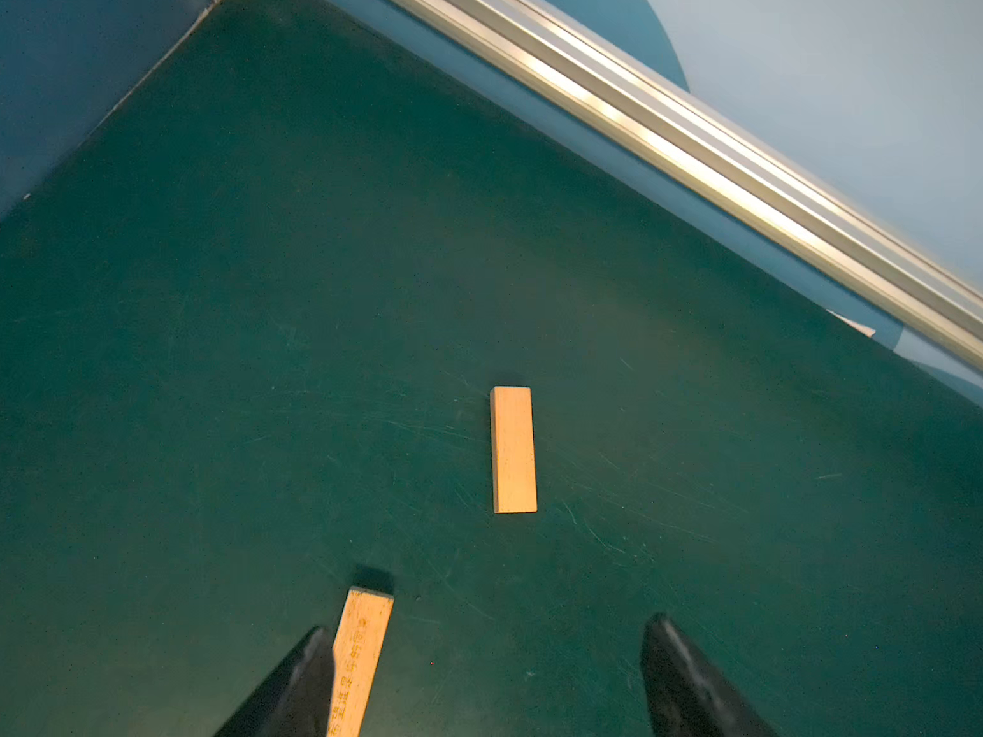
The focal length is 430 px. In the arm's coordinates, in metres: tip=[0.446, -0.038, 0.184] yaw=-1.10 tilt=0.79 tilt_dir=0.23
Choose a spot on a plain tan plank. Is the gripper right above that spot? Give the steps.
Plain tan plank: at (509, 398)
Going straight down, the gripper lands at: (412, 576)
Offset right in the picture ≈ 0.056 m
Offset up in the picture ≈ 0.101 m
Picture right, in the arm's axes = (cos(yaw), sin(yaw)) = (cos(-1.10), sin(-1.10)) = (0.454, -0.891)
Picture up, in the arm's axes = (-sin(yaw), cos(yaw)) = (0.891, 0.454)
Move = offset right × picture right + offset up × picture up = 0.056 × (0.454, -0.891) + 0.101 × (0.891, 0.454) = (0.115, -0.004) m
New position = tip + move = (0.446, -0.038) + (0.115, -0.004) = (0.561, -0.042) m
Length of the move = √(0.115² + (-0.004)²) = 0.115 m
Lined up (within 0.02 m)? 0.115 ≥ 0.02, so no
